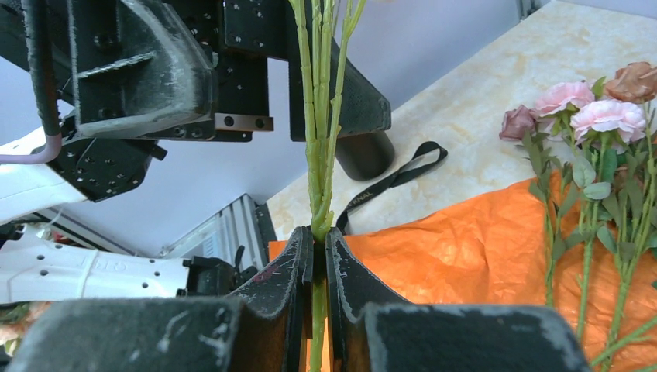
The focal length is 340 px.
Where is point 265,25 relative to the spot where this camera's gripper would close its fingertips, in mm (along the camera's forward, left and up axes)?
(47, 33, 116)

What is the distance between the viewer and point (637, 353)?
296 mm

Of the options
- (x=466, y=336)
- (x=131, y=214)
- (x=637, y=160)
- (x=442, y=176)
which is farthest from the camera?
(x=131, y=214)

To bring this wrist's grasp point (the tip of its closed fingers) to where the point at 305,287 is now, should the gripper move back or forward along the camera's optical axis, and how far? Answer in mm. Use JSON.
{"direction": "back", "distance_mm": 66}

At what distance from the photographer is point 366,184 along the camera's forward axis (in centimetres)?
59.8

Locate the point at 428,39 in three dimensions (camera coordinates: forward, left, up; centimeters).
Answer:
(66.7, -19.9, 29.8)

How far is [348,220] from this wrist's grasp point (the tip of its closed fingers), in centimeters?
42.4

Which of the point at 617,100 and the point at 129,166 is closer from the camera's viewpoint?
the point at 129,166

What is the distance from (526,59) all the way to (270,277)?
66.9 cm

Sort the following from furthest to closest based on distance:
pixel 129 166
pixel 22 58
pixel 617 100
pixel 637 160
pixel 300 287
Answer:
pixel 617 100 > pixel 637 160 > pixel 129 166 > pixel 22 58 > pixel 300 287

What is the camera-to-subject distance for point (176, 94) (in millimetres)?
106

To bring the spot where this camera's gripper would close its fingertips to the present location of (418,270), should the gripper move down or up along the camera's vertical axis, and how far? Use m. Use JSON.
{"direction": "down", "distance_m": 0.089}

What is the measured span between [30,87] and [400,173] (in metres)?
0.604

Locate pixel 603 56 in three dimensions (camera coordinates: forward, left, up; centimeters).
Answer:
(51.3, -42.7, 20.4)

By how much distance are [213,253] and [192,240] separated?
94 millimetres

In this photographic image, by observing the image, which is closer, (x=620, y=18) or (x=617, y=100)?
(x=617, y=100)

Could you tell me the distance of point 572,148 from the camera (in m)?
0.413

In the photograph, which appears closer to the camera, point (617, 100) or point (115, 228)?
point (617, 100)

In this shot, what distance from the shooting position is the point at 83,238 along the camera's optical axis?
2.228 feet

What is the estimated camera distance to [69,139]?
0.816 ft

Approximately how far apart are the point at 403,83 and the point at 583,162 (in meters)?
0.399

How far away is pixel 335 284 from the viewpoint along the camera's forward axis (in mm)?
86

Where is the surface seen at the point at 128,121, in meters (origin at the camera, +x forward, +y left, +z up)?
(0.127, 0.076, 0.026)

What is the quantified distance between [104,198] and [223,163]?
425 millimetres

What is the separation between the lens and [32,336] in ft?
0.106

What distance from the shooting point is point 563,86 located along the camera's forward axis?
427mm

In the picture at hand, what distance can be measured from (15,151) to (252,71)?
0.735ft
